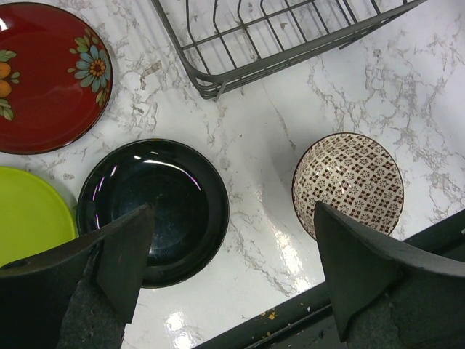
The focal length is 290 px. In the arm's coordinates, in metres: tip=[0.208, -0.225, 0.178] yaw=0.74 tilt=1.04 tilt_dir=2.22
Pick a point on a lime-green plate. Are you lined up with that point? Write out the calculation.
Lime-green plate: pixel (36, 219)
Going straight down, the gripper lands at: (213, 215)
Offset right in the image ≈ -0.177 m
Offset up in the image ≈ -0.005 m
Image right, in the arm's axes = (cos(yaw), sin(yaw)) = (cos(0.74), sin(0.74)) = (0.738, 0.674)
Image up, in the arm's axes = (-sin(yaw), cos(yaw)) = (-0.674, 0.738)
Move = offset right × image right + offset up × image up = -0.177 × (0.738, 0.674) + (-0.005) × (-0.674, 0.738) = (-0.127, -0.123) m
New position = tip + move = (0.208, -0.225) + (-0.127, -0.123) = (0.081, -0.348) m
Distance to move = √((-0.127)² + (-0.123)²) = 0.177 m
Lined up (within 0.02 m)? 0.177 ≥ 0.02, so no
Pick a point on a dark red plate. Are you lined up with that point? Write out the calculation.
Dark red plate: pixel (57, 74)
Going straight down, the gripper lands at: (213, 215)
Offset right in the image ≈ -0.167 m
Offset up in the image ≈ 0.148 m
Image right, in the arm's axes = (cos(yaw), sin(yaw)) = (cos(0.74), sin(0.74)) = (0.738, 0.674)
Image up, in the arm's axes = (-sin(yaw), cos(yaw)) = (-0.674, 0.738)
Move = offset right × image right + offset up × image up = -0.167 × (0.738, 0.674) + 0.148 × (-0.674, 0.738) = (-0.223, -0.003) m
New position = tip + move = (0.208, -0.225) + (-0.223, -0.003) = (-0.015, -0.228) m
Distance to move = √((-0.223)² + (-0.003)²) = 0.223 m
Lined up (within 0.02 m)? 0.223 ≥ 0.02, so no
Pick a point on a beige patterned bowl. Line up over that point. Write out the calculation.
Beige patterned bowl: pixel (346, 171)
Going straight down, the gripper lands at: (213, 215)
Offset right in the image ≈ 0.149 m
Offset up in the image ≈ 0.049 m
Image right, in the arm's axes = (cos(yaw), sin(yaw)) = (cos(0.74), sin(0.74)) = (0.738, 0.674)
Image up, in the arm's axes = (-sin(yaw), cos(yaw)) = (-0.674, 0.738)
Move = offset right × image right + offset up × image up = 0.149 × (0.738, 0.674) + 0.049 × (-0.674, 0.738) = (0.077, 0.137) m
New position = tip + move = (0.208, -0.225) + (0.077, 0.137) = (0.285, -0.088) m
Distance to move = √(0.077² + 0.137²) = 0.157 m
Lined up before the move (within 0.02 m)? 0.157 ≥ 0.02, so no
